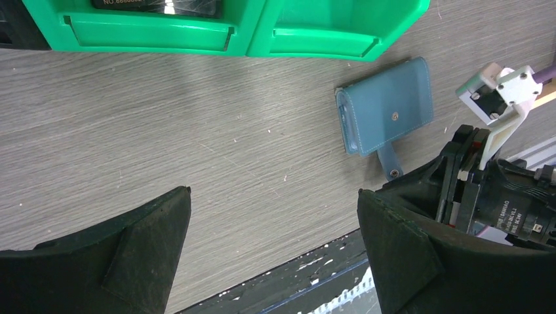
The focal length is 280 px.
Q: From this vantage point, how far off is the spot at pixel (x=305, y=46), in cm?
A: ~21.7 cm.
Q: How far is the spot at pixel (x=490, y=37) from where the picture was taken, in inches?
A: ~13.4 in.
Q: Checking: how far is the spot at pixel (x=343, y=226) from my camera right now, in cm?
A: ~36.5 cm.
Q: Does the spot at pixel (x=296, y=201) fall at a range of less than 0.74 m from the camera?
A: Yes.
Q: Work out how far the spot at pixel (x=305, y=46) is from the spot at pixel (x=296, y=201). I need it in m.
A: ~0.169 m.
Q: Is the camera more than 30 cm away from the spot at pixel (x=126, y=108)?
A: No.
